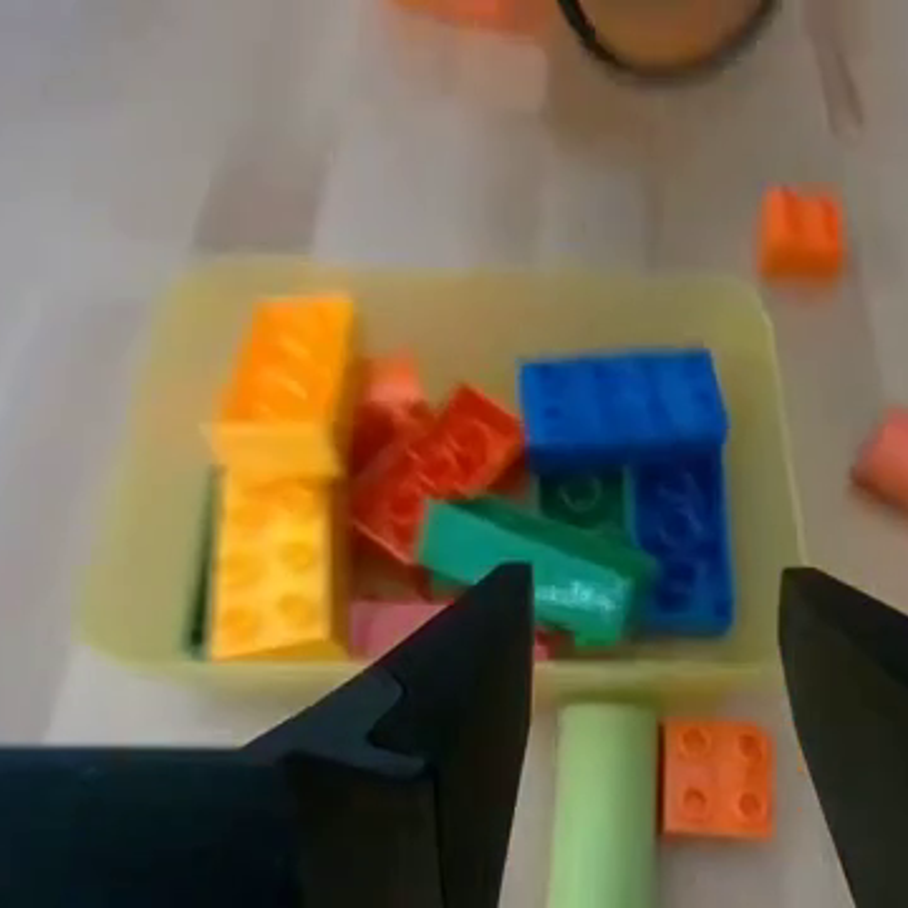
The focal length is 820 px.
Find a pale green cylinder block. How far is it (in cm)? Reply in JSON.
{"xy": [601, 795], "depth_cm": 22.2}
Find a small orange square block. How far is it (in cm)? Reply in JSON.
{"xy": [720, 775], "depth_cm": 22.9}
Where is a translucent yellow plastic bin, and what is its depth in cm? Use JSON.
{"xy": [127, 546], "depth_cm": 21.9}
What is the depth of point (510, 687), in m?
0.09
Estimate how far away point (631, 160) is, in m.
0.38
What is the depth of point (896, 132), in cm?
40.3
